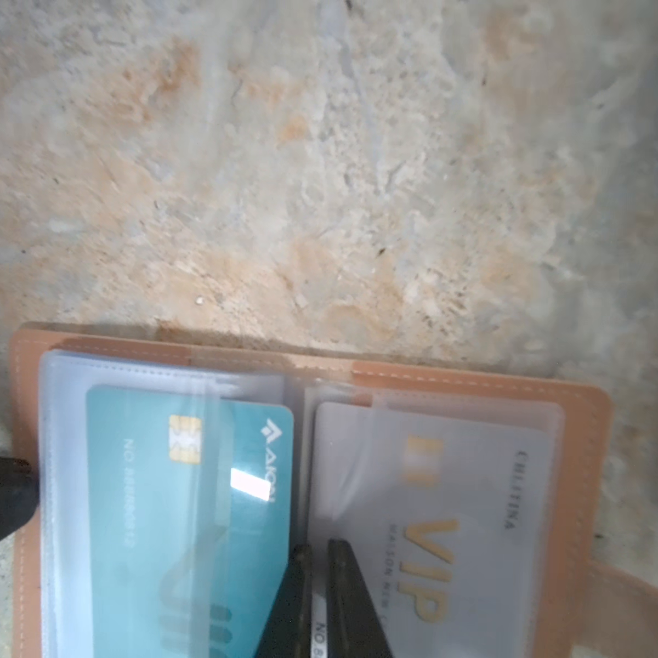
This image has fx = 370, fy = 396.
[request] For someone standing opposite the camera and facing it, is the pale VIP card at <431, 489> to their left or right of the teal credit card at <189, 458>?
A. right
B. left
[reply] B.
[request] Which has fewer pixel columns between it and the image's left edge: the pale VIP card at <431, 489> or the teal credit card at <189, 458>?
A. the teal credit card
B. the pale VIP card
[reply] A.
